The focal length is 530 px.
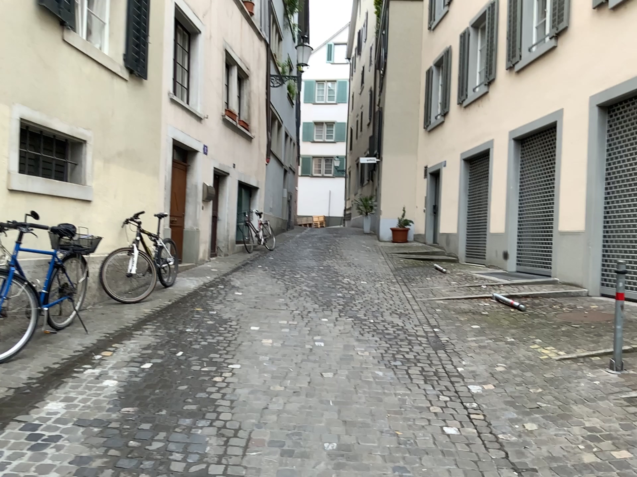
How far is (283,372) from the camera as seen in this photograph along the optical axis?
4051 millimetres

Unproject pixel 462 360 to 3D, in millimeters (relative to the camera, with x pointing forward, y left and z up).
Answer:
(4484, -1264, -1029)

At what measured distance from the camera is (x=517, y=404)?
3529mm

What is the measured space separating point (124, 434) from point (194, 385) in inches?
32.2

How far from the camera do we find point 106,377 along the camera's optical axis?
3.78 metres

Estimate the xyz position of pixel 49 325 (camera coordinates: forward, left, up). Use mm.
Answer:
(4906, 2439, -804)

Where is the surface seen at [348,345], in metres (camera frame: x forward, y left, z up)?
(4.89, -0.32, -0.99)

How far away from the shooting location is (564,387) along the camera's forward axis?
149 inches

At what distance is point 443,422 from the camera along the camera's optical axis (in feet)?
10.7

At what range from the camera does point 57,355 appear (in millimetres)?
4180

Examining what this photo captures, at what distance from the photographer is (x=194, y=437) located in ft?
9.61

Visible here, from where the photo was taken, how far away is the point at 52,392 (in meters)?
3.46

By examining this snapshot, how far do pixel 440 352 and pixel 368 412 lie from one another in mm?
1547

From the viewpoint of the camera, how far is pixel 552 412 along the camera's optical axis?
3398mm
